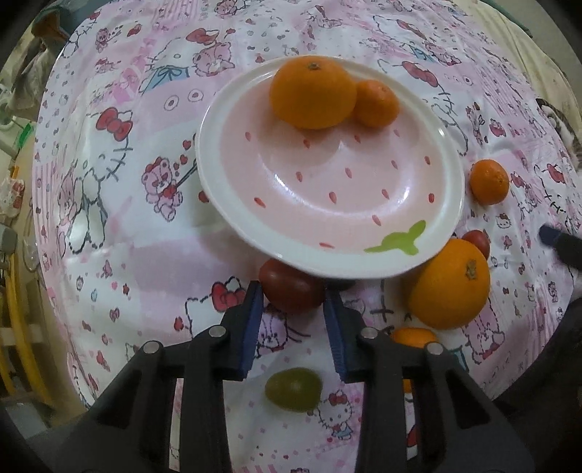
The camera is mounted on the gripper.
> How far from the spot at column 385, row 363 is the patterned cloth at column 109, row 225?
17.1 centimeters
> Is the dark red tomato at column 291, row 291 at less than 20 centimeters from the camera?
yes
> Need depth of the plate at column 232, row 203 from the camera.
11.8 centimeters
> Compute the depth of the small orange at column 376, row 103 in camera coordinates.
14.2 centimeters
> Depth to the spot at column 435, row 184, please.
14.5 centimeters
